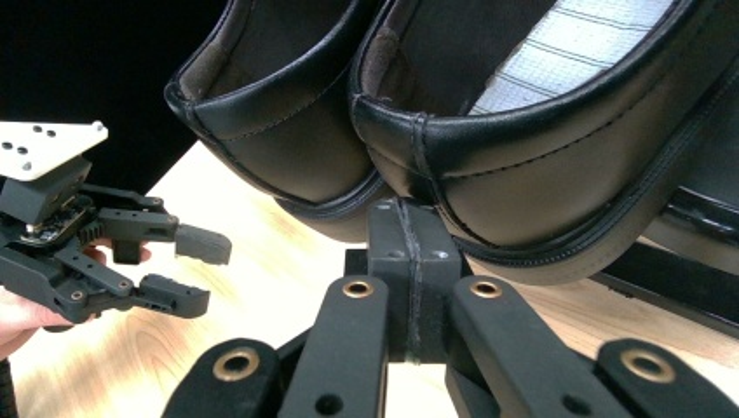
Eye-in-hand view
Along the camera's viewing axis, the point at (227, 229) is 38 cm out.
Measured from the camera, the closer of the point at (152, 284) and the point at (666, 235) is the point at (666, 235).
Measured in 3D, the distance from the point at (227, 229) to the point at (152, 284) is 16 cm.
